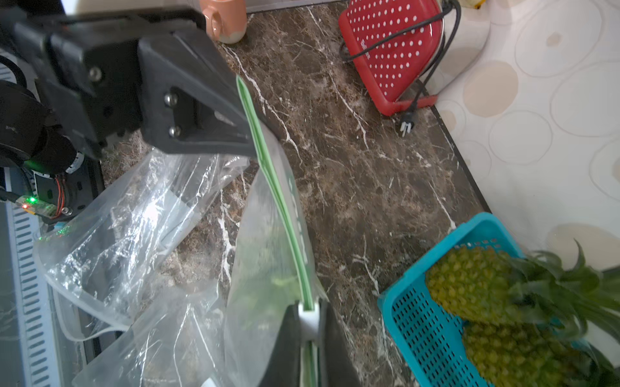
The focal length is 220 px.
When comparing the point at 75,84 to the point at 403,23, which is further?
the point at 403,23

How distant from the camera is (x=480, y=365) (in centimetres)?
35.9

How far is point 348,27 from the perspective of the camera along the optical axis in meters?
0.514

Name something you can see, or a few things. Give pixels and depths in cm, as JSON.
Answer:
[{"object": "white slider", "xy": [308, 318], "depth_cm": 8.2}]

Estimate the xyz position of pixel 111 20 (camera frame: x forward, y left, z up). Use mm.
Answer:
(106, 97, 79)

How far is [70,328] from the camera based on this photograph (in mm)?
317

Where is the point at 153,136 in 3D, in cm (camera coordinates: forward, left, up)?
(14.1, 10.1, 3.4)

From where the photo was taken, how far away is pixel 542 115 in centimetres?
39.6

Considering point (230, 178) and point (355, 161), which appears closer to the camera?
point (230, 178)

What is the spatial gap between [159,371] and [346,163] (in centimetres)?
45.4

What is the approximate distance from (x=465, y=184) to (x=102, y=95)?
614 millimetres

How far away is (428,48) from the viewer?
0.374 metres

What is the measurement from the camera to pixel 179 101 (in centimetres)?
12.7

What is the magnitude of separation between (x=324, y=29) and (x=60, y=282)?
0.650m

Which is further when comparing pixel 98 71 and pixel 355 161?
pixel 355 161

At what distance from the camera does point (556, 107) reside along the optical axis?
14.90 inches

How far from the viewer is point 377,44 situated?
1.336ft
